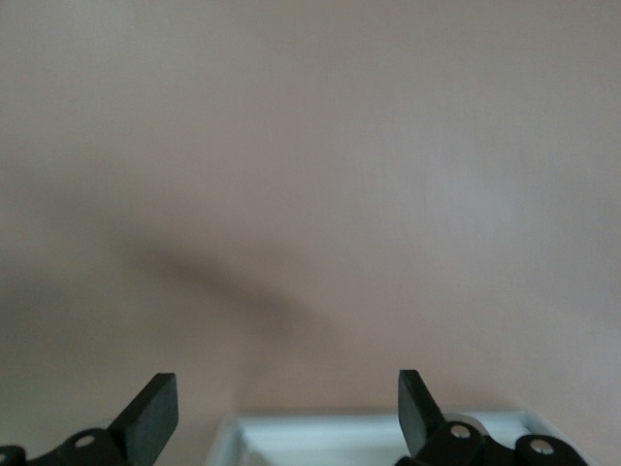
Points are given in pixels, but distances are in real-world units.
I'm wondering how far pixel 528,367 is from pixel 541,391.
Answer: 2.8 centimeters
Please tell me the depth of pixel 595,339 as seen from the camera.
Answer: 34.2 centimeters
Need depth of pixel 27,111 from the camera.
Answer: 31.7 centimeters
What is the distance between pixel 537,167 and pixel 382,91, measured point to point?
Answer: 14.9 centimeters
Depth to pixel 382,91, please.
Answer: 31.6 centimeters
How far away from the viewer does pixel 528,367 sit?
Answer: 34.6 centimeters
